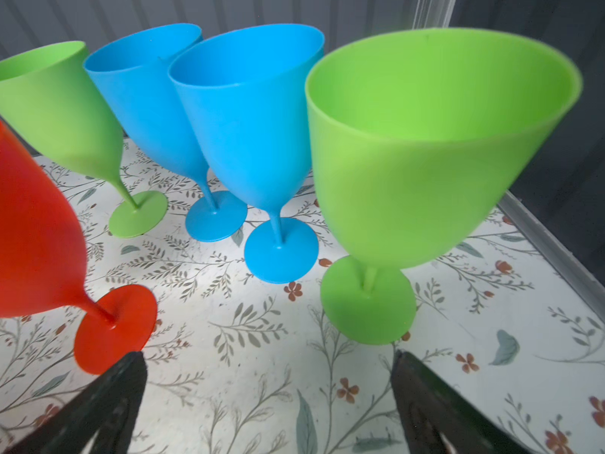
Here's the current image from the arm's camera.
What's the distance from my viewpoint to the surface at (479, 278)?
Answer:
Around 23.0 centimeters
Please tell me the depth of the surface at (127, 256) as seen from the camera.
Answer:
Around 25.7 centimeters
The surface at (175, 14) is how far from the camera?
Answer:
Around 34.9 centimeters
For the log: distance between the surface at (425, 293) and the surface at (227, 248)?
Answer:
Around 18.4 centimeters
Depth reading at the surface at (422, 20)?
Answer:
Around 42.2 centimeters
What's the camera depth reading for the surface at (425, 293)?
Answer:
Around 22.4 centimeters
